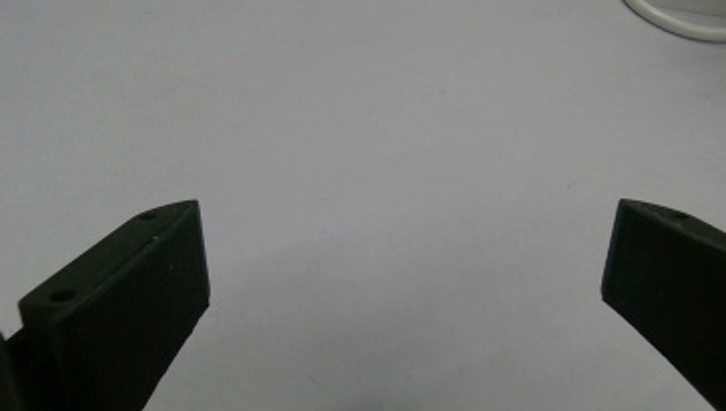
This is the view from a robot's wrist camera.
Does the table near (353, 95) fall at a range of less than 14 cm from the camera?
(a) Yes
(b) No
(b)
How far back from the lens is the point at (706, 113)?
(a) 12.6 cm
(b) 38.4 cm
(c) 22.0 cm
(c)
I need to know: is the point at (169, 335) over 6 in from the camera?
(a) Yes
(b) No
(b)
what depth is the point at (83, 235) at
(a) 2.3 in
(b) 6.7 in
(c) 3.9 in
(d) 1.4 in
(b)
